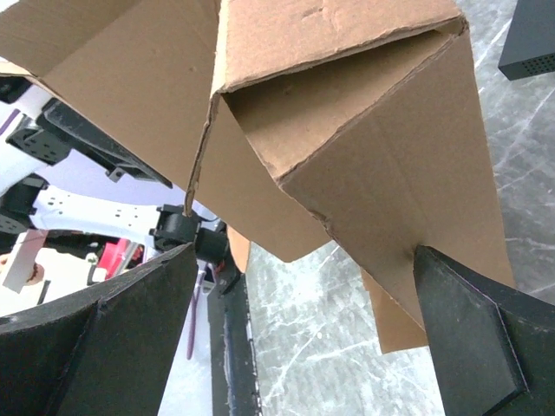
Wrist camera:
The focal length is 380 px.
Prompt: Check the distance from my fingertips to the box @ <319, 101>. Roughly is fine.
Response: It measures 0.06 m.

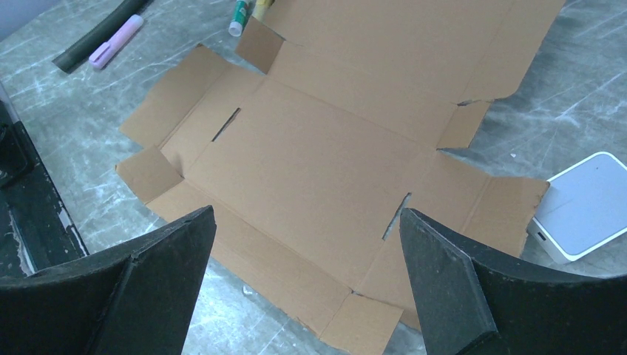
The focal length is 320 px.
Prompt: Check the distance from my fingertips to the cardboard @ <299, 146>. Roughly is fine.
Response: It measures 0.26 m.

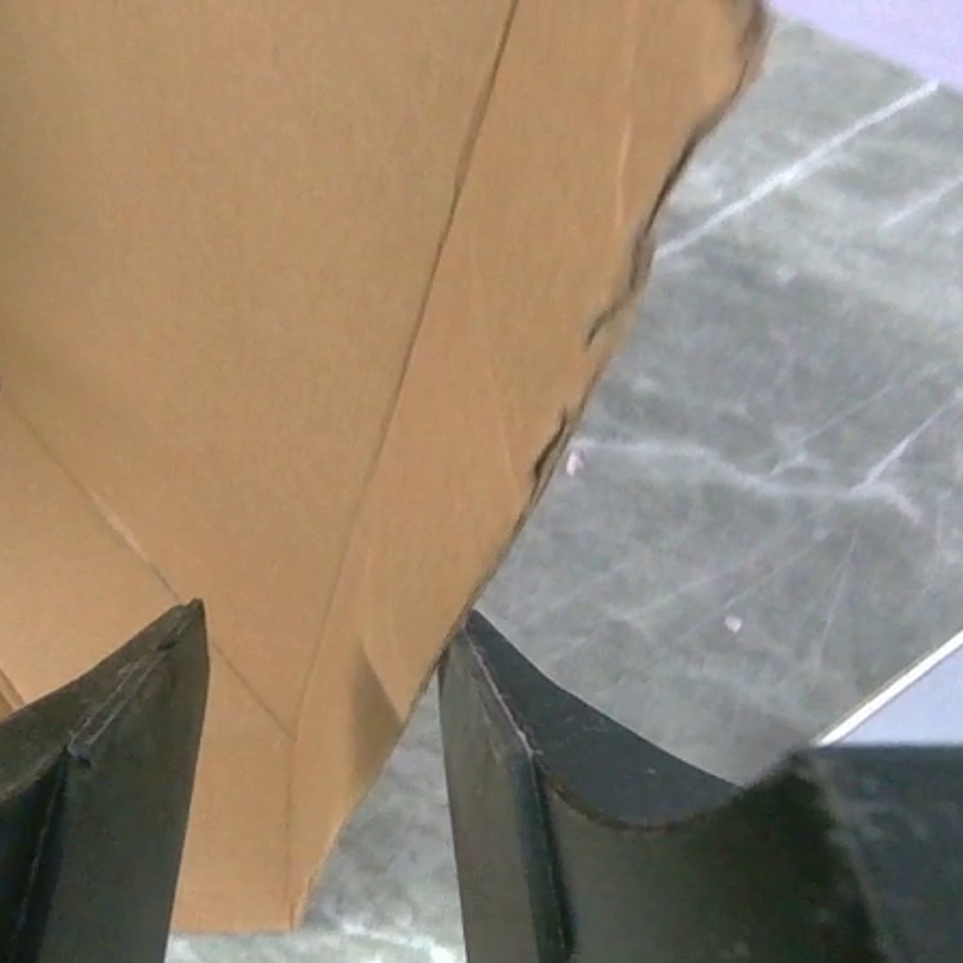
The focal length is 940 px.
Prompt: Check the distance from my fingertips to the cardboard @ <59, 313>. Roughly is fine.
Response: It measures 0.17 m.

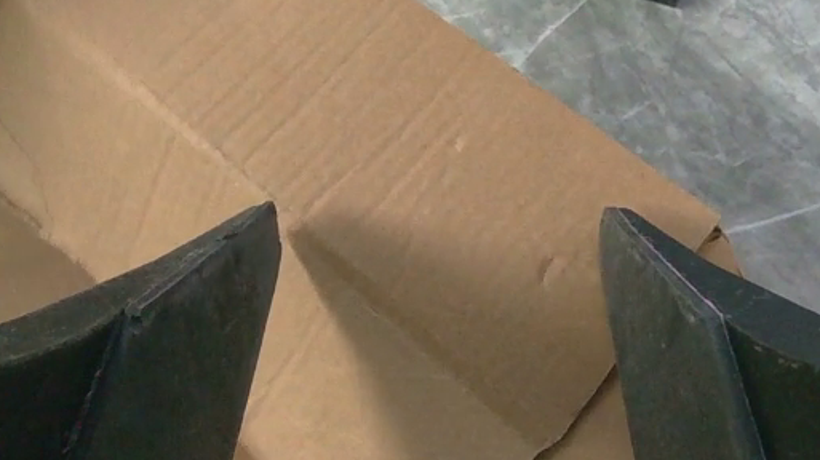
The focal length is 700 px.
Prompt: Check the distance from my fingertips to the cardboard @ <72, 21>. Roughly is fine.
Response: It measures 0.11 m.

